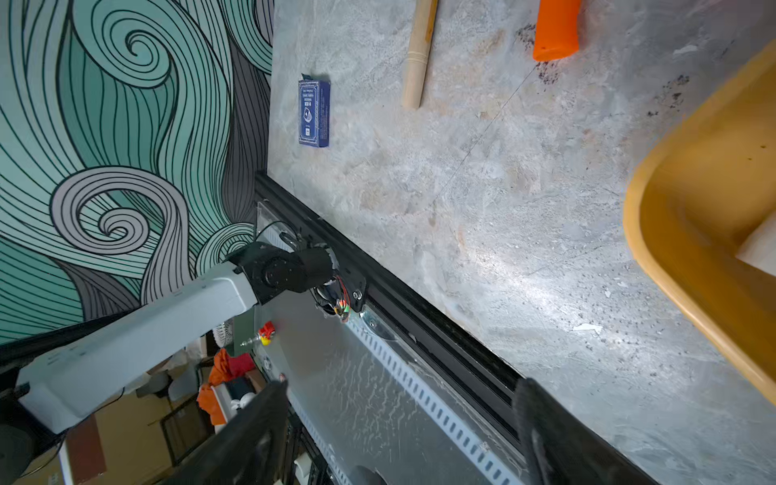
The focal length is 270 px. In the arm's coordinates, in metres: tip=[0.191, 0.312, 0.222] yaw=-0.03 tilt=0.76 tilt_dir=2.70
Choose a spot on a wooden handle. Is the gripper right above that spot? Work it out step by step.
Wooden handle: at (429, 15)
Spot straight below the gripper: (550, 264)
Error right in the image: about -0.126 m
Error up in the image: about 0.227 m
Image right, in the arm's axes = (cos(yaw), sin(yaw)) = (cos(-0.03), sin(-0.03)) = (1.000, -0.030)
Image up, in the arm's axes = (-sin(yaw), cos(yaw)) = (0.030, 1.000)
Move = error right * image right + error up * image up = -0.126 * (1.000, -0.030) + 0.227 * (0.030, 1.000) = (-0.119, 0.231) m
Target = tip + move = (0.191, 0.312) + (-0.119, 0.231) = (0.072, 0.543) m
Distance to move = sqrt((-0.119)^2 + 0.231^2) = 0.260 m
Lined up (within 0.02 m)? 0.260 >= 0.02, so no
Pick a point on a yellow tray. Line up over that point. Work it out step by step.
Yellow tray: at (701, 190)
Spot straight below the gripper: (550, 264)
Error right in the image: about 0.087 m
Error up in the image: about 0.066 m
Image right, in the arm's axes = (cos(yaw), sin(yaw)) = (cos(-0.03), sin(-0.03)) = (1.000, -0.030)
Image up, in the arm's axes = (-sin(yaw), cos(yaw)) = (0.030, 1.000)
Move = error right * image right + error up * image up = 0.087 * (1.000, -0.030) + 0.066 * (0.030, 1.000) = (0.089, 0.063) m
Target = tip + move = (0.191, 0.312) + (0.089, 0.063) = (0.280, 0.375) m
Distance to move = sqrt(0.089^2 + 0.063^2) = 0.109 m
Lined up to begin with (within 0.02 m)? 0.109 >= 0.02, so no
